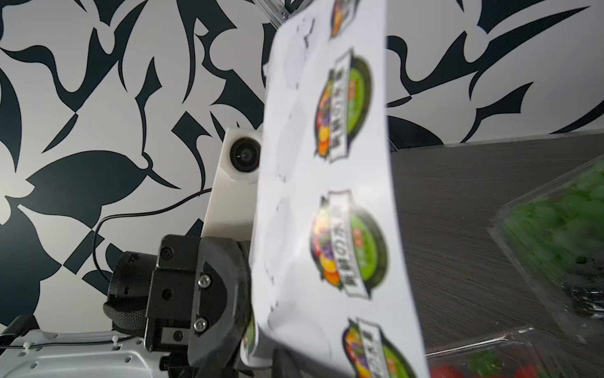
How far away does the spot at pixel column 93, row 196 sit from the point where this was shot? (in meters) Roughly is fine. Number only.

0.53

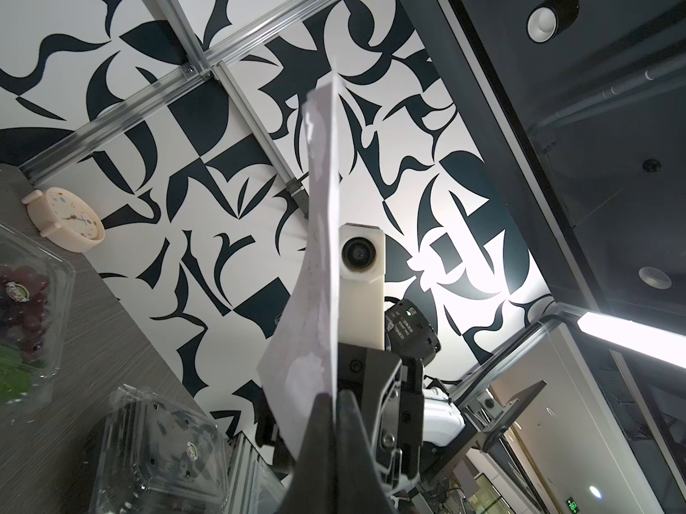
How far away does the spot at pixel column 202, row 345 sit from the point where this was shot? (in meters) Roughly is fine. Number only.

0.70

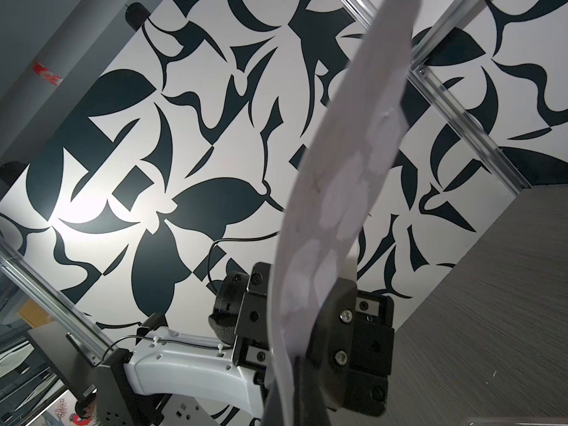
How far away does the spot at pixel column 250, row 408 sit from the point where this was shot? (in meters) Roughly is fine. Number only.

0.27

